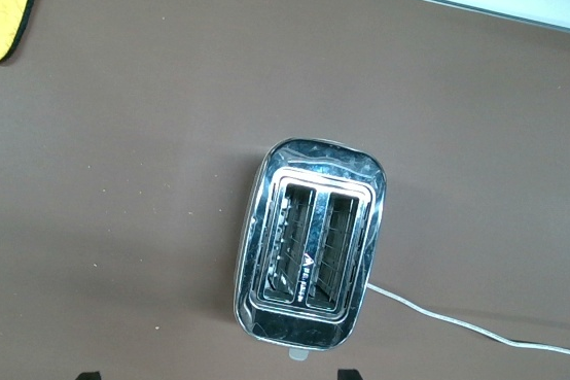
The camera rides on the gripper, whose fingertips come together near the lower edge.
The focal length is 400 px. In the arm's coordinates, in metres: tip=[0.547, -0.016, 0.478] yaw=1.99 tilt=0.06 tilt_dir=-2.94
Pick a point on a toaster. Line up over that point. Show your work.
Toaster: at (312, 245)
Spot straight below the gripper: (233, 251)
Gap right in the image ≈ 0.094 m
Gap up in the image ≈ 0.025 m
Image right, in the arm's axes = (cos(yaw), sin(yaw)) = (cos(1.99), sin(1.99)) = (-0.407, 0.913)
Image up, in the arm's axes = (-sin(yaw), cos(yaw)) = (-0.913, -0.407)
Move = gap right × image right + gap up × image up = 0.094 × (-0.407, 0.913) + 0.025 × (-0.913, -0.407) = (-0.061, 0.076) m
New position = tip + move = (0.547, -0.016) + (-0.061, 0.076) = (0.486, 0.060) m
Distance to move = √((-0.061)² + 0.076²) = 0.097 m
Lined up to begin with (within 0.02 m)? 0.097 ≥ 0.02, so no
